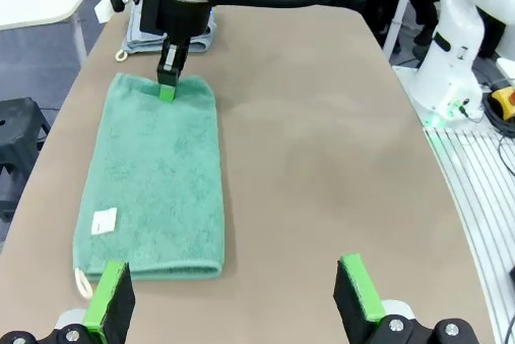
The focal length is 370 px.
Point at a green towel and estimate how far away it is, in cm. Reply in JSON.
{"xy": [154, 170], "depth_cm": 46.0}
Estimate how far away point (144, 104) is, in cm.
53.5
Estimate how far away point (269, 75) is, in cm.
63.0
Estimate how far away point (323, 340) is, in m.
0.340
